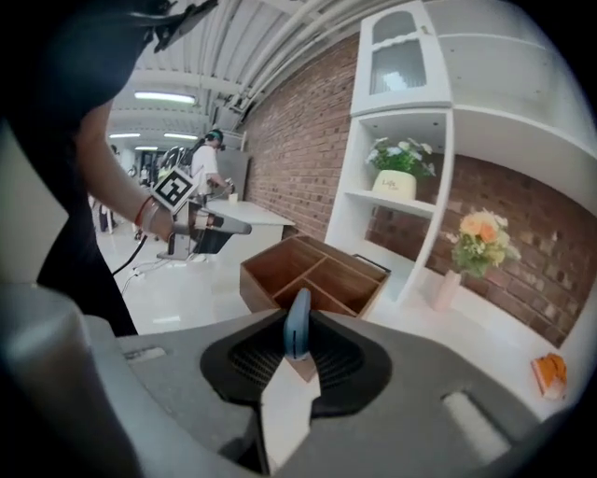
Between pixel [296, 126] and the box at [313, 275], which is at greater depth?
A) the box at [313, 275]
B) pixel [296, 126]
B
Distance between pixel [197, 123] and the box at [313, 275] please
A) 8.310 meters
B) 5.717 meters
B
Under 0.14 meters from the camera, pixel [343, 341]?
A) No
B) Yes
B
